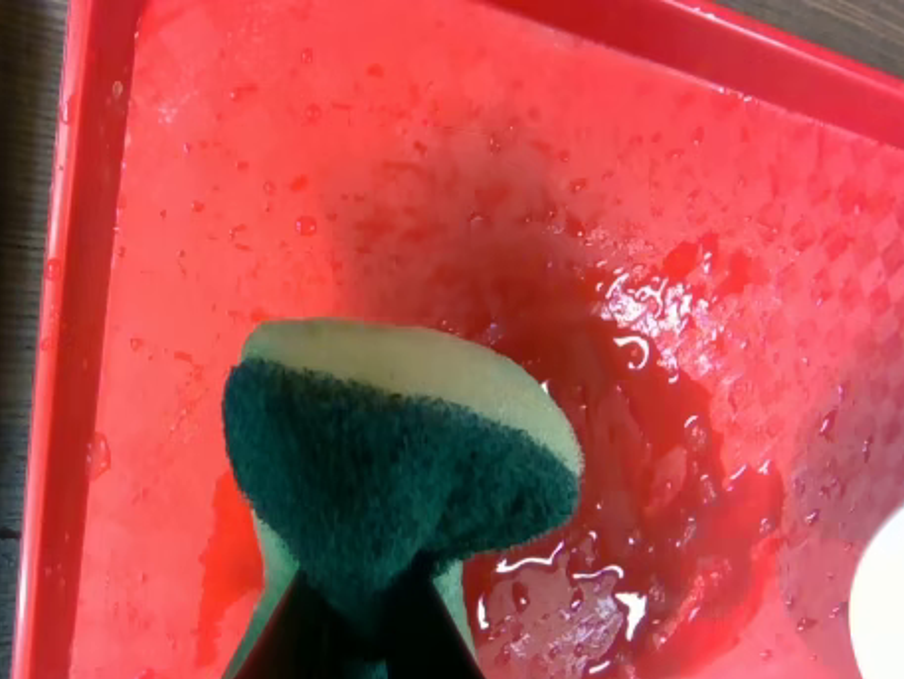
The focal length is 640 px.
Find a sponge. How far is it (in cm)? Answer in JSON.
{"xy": [406, 456], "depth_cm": 8.1}
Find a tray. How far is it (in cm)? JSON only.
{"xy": [608, 185], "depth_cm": 20.2}
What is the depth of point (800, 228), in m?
0.232
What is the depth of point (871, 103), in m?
0.218
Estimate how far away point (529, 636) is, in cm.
23.8
